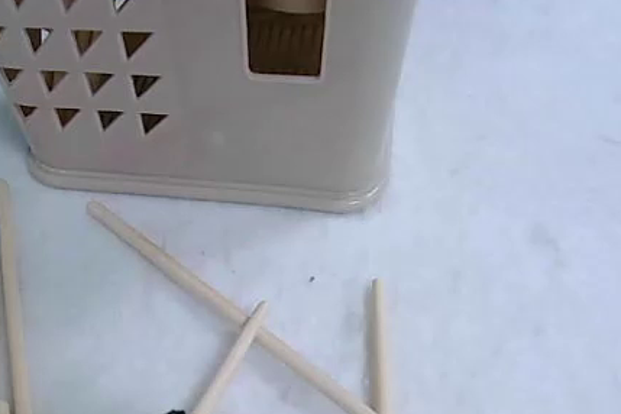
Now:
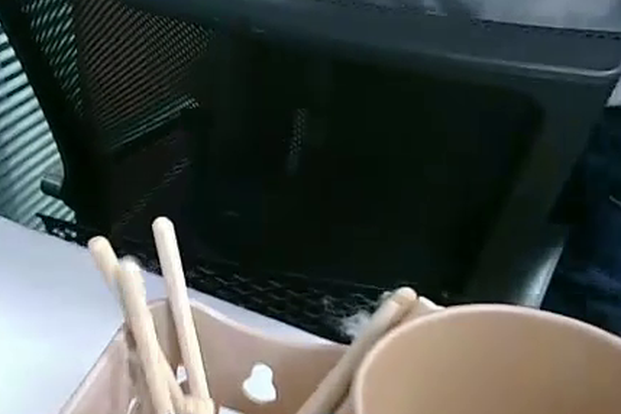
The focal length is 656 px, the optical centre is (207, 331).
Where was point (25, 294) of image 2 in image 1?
out of view
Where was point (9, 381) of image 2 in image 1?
out of view
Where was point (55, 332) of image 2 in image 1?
out of view
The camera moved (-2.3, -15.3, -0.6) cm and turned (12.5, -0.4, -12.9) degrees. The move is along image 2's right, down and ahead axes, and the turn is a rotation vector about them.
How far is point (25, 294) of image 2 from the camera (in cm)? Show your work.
Same point in image 1: out of view, so can't triangulate
Depth ≈ 44.3 cm
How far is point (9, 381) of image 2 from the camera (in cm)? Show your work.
Same point in image 1: out of view, so can't triangulate
Depth ≈ 39.4 cm
